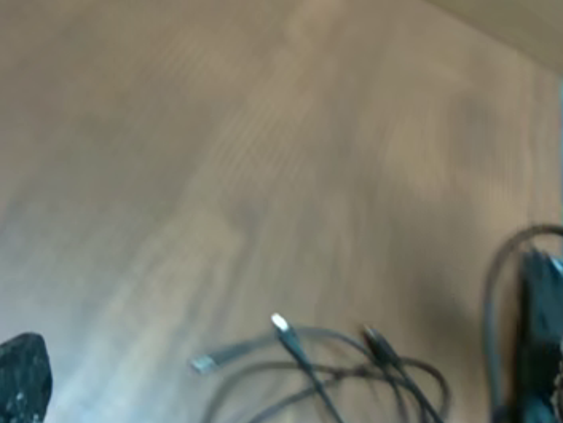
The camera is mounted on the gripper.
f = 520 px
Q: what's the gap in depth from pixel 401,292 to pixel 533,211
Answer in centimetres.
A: 11.9 cm, approximately.
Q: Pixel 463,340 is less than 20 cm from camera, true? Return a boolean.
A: False
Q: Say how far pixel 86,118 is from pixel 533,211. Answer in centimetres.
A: Roughly 53.0 cm in a straight line.
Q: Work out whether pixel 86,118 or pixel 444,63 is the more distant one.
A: Farther: pixel 444,63
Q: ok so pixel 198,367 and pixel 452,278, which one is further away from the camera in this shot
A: Looks like pixel 452,278.
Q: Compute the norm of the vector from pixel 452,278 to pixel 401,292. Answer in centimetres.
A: It's about 6.9 cm.
